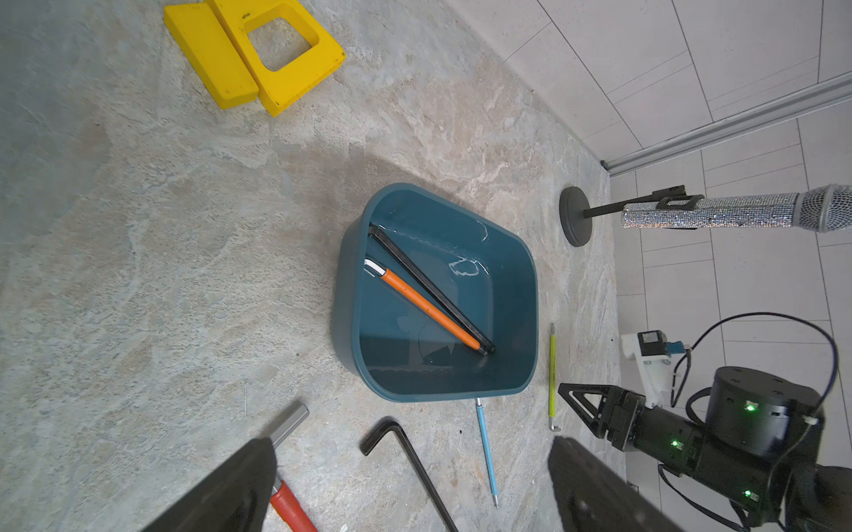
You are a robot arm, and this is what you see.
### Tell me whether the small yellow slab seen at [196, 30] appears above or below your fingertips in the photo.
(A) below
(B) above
B

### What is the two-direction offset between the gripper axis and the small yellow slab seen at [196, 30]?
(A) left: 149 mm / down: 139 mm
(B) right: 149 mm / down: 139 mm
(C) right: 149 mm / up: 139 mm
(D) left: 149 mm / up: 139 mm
D

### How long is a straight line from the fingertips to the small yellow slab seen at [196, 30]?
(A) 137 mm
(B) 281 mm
B

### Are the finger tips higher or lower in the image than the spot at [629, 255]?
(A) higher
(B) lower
B

